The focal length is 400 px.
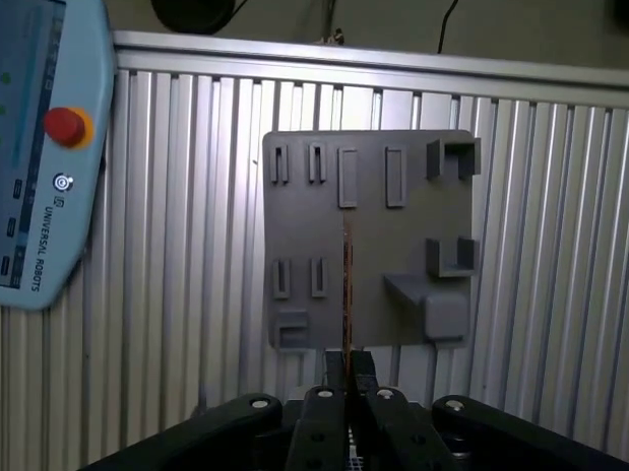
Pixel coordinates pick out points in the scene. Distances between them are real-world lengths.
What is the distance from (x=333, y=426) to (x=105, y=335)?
14.82 inches

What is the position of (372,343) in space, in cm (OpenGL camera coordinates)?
(5.9, -11.0, -40.6)

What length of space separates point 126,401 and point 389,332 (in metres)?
0.28

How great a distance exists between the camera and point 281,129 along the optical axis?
393 mm

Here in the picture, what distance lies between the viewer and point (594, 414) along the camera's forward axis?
42.7 cm

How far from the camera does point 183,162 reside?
0.39 metres

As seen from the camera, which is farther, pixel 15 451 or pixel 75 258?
pixel 15 451

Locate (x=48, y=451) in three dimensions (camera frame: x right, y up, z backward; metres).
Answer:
(-0.276, -0.224, -0.407)

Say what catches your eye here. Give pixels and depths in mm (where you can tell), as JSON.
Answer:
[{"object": "plate", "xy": [373, 239], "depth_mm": 396}, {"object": "teach pendant", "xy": [38, 146], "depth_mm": 355}, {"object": "ram", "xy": [344, 288]}]

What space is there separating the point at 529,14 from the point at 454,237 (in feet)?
3.95

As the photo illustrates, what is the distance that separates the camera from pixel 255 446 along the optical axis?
0.341 feet

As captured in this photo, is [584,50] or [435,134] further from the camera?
[584,50]

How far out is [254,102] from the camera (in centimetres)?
39.1

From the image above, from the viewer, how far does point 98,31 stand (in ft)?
1.14

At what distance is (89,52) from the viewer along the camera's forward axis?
1.140 ft

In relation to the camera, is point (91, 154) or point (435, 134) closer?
point (91, 154)

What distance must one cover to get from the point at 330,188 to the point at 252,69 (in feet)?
0.45

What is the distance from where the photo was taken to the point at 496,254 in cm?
41.2
